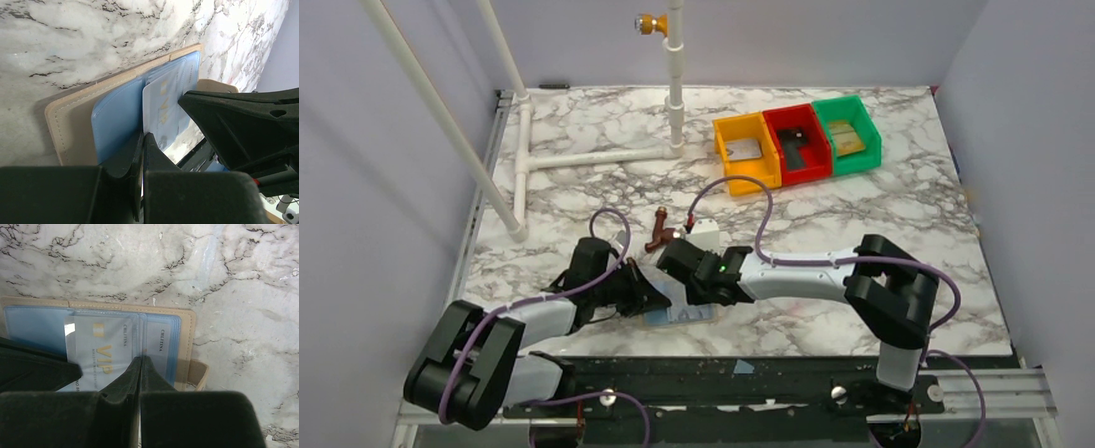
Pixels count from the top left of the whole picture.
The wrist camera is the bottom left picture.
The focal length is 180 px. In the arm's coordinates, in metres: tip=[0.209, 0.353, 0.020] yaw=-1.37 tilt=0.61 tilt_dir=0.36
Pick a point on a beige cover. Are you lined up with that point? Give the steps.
Beige cover: at (185, 341)
Going straight down, the gripper lands at: (144, 356)
Error right in the picture ~ 0.034 m
Error up in the picture ~ 0.016 m
Picture right, in the arm's axes = (cos(yaw), sin(yaw)) = (cos(-1.37), sin(-1.37)) = (0.199, -0.980)
Picture up, in the arm's axes = (-sin(yaw), cos(yaw)) = (0.980, 0.199)
Move = error right * picture right + error up * picture up = 0.034 * (0.199, -0.980) + 0.016 * (0.980, 0.199) = (0.022, -0.030) m
Goal = tip + move = (0.209, 0.353) + (0.022, -0.030) = (0.231, 0.323) m
Distance to move = sqrt(0.022**2 + (-0.030)**2) = 0.037 m
Lined up (within 0.02 m)? 0.037 >= 0.02, so no
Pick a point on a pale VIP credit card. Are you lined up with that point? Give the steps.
Pale VIP credit card: at (100, 350)
Going straight down, the gripper lands at: (144, 356)
Error right in the picture ~ -0.035 m
Error up in the picture ~ 0.007 m
Picture right, in the arm's axes = (cos(yaw), sin(yaw)) = (cos(-1.37), sin(-1.37)) = (0.199, -0.980)
Picture up, in the arm's axes = (-sin(yaw), cos(yaw)) = (0.980, 0.199)
Move = error right * picture right + error up * picture up = -0.035 * (0.199, -0.980) + 0.007 * (0.980, 0.199) = (0.000, 0.036) m
Goal = tip + move = (0.209, 0.353) + (0.000, 0.036) = (0.209, 0.389) m
Distance to move = sqrt(0.000**2 + 0.036**2) = 0.036 m
Lined up (within 0.02 m)? 0.036 >= 0.02, so no
